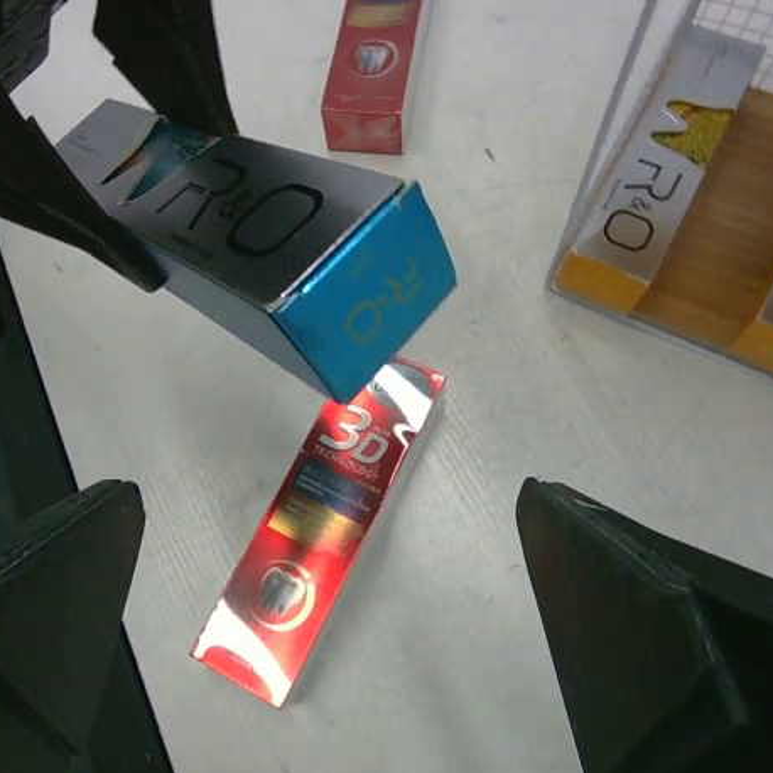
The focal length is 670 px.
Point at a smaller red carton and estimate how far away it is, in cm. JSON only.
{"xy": [257, 640], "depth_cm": 33.8}
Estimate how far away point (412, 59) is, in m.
0.453
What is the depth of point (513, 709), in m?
0.346
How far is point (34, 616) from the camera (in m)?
0.101
